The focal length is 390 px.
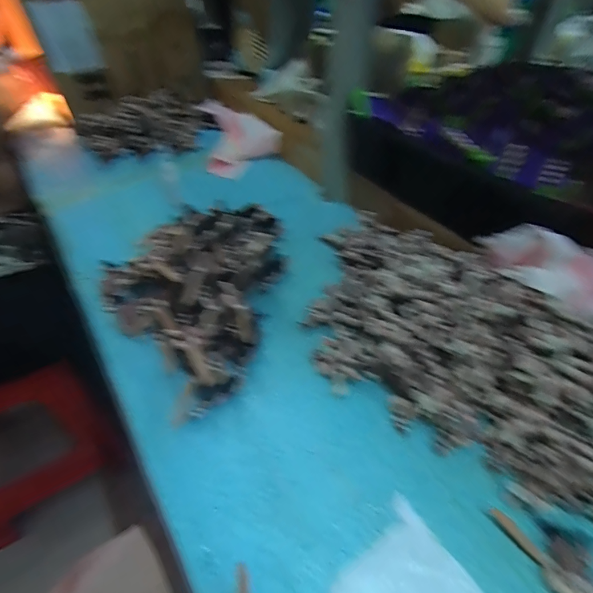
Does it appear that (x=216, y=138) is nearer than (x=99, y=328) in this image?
No

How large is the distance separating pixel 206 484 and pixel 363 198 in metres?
0.448

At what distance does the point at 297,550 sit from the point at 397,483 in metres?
0.101

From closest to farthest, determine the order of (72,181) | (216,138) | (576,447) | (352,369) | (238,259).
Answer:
(576,447)
(352,369)
(238,259)
(72,181)
(216,138)

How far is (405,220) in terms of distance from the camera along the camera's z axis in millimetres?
560

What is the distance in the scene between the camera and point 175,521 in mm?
319

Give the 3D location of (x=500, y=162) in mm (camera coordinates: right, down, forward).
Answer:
(225, -148, 427)

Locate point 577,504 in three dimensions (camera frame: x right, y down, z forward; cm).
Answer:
(23.2, 17.2, 32.1)

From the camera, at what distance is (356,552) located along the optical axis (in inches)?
12.00

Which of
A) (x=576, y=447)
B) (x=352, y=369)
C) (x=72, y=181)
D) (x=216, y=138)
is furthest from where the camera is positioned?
(x=216, y=138)

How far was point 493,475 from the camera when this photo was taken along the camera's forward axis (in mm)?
343

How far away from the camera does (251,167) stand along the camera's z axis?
71.7 cm

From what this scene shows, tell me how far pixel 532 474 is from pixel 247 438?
0.250 metres

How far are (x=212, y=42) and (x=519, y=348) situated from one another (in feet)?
2.969

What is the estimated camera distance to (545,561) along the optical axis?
0.298 m

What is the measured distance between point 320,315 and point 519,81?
0.404 metres

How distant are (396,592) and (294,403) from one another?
6.71 inches

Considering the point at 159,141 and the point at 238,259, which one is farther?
the point at 159,141

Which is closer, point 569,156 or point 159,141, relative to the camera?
point 569,156

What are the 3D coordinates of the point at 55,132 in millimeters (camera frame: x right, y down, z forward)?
(-479, -325, 771)

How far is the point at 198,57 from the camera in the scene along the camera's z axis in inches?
34.51

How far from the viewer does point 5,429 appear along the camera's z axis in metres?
1.093

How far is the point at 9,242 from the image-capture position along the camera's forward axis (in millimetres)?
649
